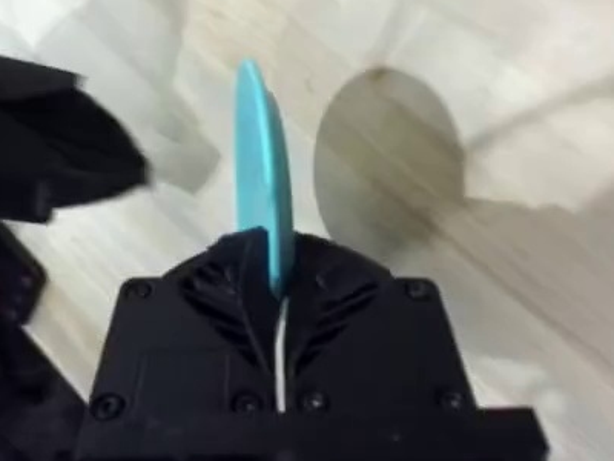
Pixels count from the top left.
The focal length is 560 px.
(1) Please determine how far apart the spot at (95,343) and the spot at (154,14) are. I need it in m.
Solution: 0.264 metres.
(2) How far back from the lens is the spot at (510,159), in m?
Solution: 0.284 metres.
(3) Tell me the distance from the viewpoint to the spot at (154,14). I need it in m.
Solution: 0.362 metres.
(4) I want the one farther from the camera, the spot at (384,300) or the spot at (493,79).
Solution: The spot at (493,79).
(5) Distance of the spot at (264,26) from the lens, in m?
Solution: 0.327 metres.
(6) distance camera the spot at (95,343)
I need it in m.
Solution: 0.455 metres.
